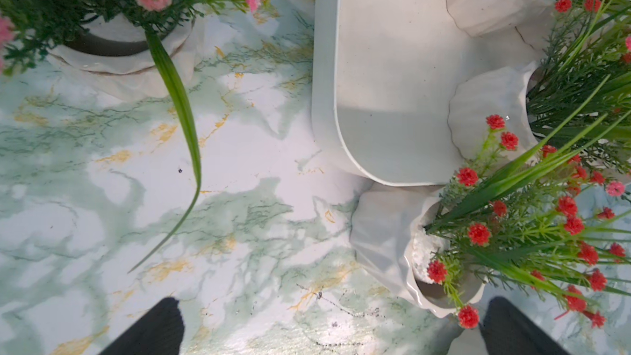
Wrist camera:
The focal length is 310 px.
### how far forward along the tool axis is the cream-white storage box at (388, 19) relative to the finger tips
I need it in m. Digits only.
0.262

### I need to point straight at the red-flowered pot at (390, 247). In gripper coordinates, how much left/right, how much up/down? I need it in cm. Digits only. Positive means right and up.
+4.6, -7.8

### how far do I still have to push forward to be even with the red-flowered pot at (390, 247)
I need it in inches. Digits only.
4.1

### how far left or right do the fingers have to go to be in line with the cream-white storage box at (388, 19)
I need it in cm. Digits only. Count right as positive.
+6.1

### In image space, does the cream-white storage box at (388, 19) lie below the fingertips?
no

